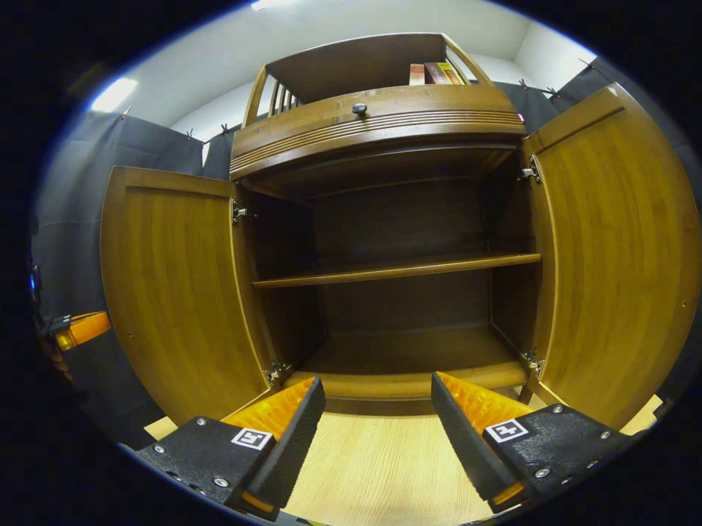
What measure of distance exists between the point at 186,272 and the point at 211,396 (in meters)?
0.244

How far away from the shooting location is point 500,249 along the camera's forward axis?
524 mm

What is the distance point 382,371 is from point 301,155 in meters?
0.561

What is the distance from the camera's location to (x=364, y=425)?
0.402 metres

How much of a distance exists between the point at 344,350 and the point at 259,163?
2.044 feet

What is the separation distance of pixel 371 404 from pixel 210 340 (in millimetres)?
412

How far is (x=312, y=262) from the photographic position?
0.782 meters

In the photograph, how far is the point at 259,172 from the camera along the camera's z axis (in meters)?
0.409

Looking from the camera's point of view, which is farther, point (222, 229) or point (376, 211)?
point (376, 211)

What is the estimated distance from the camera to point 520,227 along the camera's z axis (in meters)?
0.376

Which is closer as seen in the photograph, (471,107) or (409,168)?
(471,107)

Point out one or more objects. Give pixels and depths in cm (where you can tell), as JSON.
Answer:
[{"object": "table", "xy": [371, 460]}, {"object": "brown wooden shoe cabinet", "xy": [378, 117], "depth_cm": 33.4}]

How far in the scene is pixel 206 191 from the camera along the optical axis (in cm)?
35.8

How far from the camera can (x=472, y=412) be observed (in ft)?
0.274

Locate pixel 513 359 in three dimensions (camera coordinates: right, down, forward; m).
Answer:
(0.378, 0.256, 0.406)

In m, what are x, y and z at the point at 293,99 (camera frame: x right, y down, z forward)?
(-0.256, -0.777, 0.729)

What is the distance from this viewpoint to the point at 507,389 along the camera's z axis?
0.320 metres

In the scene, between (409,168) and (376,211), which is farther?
(376,211)
